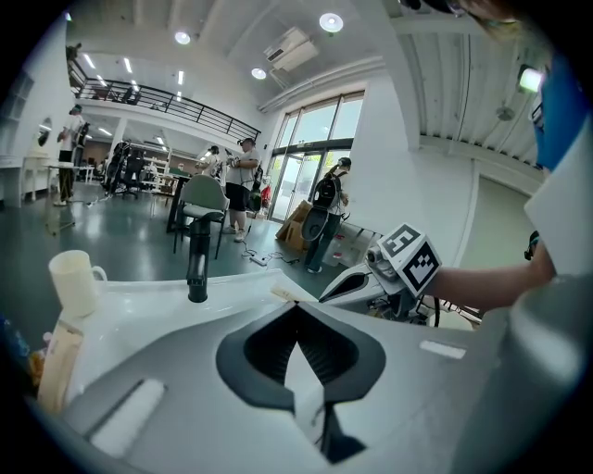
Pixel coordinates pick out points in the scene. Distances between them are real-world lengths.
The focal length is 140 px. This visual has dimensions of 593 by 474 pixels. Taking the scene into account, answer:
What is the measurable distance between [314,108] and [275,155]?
7.273 feet

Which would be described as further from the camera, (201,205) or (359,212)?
(359,212)

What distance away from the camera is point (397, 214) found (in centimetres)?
203.9

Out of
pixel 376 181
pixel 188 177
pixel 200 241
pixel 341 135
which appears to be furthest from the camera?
pixel 341 135

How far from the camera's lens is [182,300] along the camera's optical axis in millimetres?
245

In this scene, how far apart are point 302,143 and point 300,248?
349.0 centimetres

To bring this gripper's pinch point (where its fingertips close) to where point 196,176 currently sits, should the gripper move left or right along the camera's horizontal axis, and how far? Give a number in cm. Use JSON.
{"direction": "left", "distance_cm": 84.2}

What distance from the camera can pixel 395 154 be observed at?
2039mm

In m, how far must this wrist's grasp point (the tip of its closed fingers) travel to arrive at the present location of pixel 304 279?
1.570

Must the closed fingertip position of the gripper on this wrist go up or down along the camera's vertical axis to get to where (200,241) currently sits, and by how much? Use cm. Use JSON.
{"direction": "up", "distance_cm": 3.5}

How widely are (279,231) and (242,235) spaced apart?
93.7cm

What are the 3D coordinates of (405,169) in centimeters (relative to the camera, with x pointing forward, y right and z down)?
(193.3, 190.5, -107.7)

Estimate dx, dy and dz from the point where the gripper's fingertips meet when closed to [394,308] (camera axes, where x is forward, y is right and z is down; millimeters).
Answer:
(64, 145, 66)

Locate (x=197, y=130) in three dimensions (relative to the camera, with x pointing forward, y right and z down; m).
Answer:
(3.872, -3.611, -3.754)

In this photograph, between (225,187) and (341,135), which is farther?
(341,135)

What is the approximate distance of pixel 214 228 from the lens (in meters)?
2.265

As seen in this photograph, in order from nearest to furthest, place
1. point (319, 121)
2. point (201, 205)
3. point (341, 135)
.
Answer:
point (201, 205) → point (341, 135) → point (319, 121)

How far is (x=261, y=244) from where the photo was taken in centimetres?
224.0

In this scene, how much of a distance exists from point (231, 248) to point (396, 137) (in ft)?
11.214

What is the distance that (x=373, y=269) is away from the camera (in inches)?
8.32

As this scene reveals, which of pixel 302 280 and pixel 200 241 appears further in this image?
pixel 302 280

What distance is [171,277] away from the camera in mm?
858

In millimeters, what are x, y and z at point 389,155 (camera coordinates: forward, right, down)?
(2110, 1745, -1409)

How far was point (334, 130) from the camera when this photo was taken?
332.3 centimetres

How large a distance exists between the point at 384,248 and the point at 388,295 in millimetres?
72

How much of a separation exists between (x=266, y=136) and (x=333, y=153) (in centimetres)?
340.3

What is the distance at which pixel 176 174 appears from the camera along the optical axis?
134.8cm
